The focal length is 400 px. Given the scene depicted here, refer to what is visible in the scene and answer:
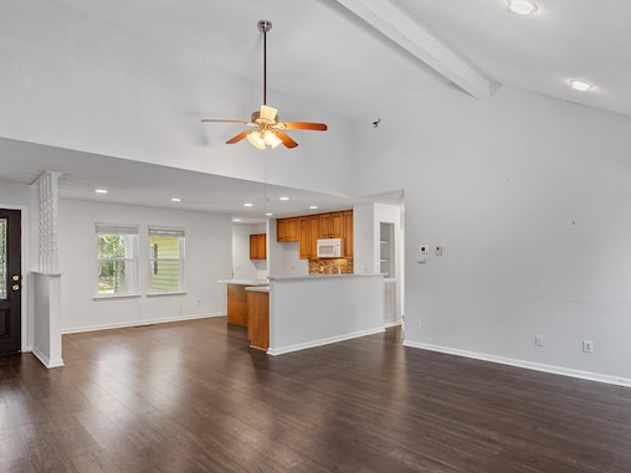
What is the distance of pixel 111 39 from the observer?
4153 mm

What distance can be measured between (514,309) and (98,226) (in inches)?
274

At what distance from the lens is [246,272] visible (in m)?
11.1

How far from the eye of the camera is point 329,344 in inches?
233

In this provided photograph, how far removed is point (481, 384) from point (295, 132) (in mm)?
4081

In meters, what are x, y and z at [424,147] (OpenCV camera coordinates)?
(1.55, -1.27, 5.73)

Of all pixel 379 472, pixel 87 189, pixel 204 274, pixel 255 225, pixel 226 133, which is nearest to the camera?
pixel 379 472

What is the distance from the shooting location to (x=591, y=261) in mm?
4139

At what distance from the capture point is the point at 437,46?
3.88m

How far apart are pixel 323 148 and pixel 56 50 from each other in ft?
11.6

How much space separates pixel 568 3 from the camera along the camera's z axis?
2172 mm

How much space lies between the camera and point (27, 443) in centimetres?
286

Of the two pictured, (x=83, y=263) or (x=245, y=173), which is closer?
(x=245, y=173)

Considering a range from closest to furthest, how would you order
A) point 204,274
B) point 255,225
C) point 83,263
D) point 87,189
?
point 87,189, point 83,263, point 204,274, point 255,225

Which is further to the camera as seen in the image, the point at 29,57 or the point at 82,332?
the point at 82,332

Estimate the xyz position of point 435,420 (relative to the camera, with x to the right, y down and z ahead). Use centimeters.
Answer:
(96, 147, 316)

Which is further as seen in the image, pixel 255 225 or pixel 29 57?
pixel 255 225

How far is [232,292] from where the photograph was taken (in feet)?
25.4

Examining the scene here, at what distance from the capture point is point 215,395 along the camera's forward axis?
380cm

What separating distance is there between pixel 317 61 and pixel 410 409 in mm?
3852

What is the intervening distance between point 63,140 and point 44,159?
66cm

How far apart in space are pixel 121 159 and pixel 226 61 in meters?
1.68

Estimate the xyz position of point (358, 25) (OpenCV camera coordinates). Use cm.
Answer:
(42, -207, 399)
